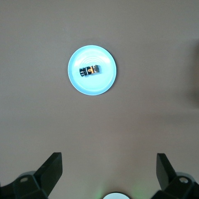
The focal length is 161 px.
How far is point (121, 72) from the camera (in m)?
0.614
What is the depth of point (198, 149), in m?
0.645
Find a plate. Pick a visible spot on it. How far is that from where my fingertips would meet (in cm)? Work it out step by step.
Where the fingertips would meet: pixel (109, 162), depth ≈ 16.4 cm
Plate: pixel (105, 80), depth ≈ 62.0 cm
Forward = object depth - fingertip depth = 62.0 - 16.4 = 45.6 cm
Right of the fingertips ≈ -4.4 cm
Down from the fingertips ≈ -14.2 cm
Straight-line distance = √(forward² + right² + down²) = √(45.6² + (-4.4)² + (-14.2)²) = 48.0 cm
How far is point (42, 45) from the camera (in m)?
0.619
